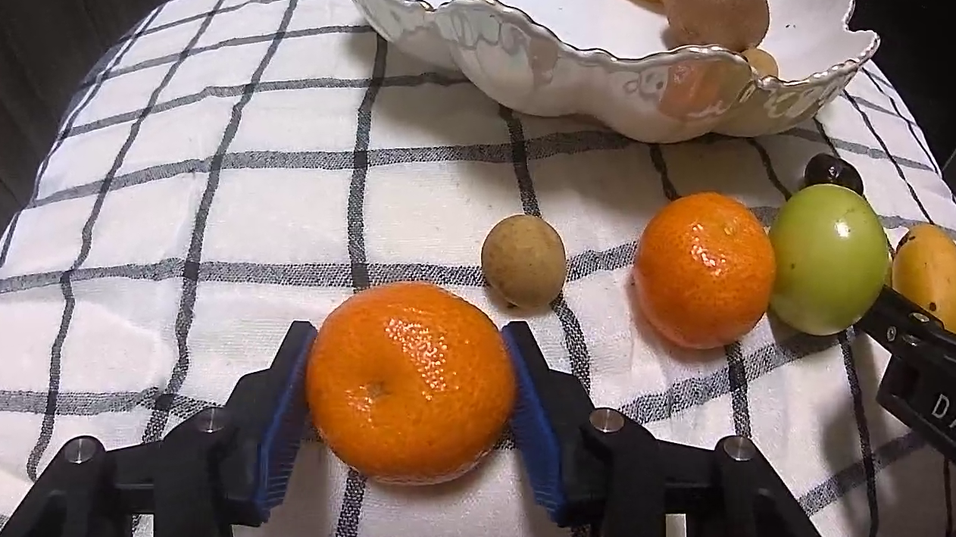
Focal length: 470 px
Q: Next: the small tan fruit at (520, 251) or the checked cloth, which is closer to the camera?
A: The small tan fruit
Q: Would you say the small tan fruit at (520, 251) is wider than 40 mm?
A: No
